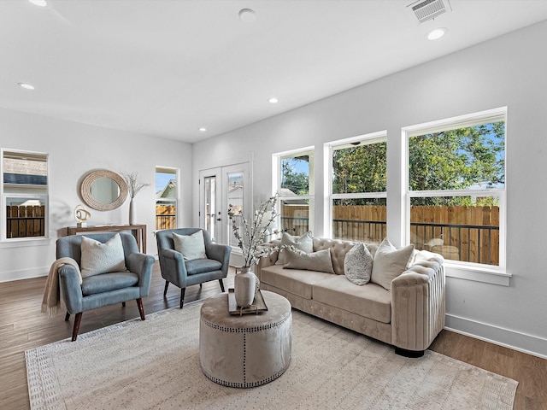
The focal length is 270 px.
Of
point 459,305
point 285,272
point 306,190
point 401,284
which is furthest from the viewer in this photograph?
point 306,190

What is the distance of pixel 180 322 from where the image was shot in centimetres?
286

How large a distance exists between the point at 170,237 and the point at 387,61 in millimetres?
3408

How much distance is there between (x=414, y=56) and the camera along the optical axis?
2.80 metres

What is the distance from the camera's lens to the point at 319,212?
3.96 meters

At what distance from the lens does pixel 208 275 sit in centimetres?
355

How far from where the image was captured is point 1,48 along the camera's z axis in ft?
8.71

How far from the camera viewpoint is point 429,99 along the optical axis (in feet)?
9.51

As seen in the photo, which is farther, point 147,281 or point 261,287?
point 261,287

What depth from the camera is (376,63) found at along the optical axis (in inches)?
115

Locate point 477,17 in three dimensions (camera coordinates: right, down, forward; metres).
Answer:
(1.66, -1.53, 2.22)

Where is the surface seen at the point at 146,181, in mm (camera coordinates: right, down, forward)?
(-2742, -508, 5883)

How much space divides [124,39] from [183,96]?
4.45 feet

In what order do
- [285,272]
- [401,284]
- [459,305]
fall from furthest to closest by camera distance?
[285,272] > [459,305] > [401,284]

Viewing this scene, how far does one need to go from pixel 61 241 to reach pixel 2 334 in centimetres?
97

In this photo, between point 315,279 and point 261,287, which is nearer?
point 315,279

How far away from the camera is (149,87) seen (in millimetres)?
3543

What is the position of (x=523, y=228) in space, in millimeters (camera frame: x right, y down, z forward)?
(2175, 205, 2369)

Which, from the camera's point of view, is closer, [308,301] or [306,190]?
[308,301]

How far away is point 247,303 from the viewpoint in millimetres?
2084

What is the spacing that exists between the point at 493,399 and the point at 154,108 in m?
5.00

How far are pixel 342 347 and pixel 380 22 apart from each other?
277 cm

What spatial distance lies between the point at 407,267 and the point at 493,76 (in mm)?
1943
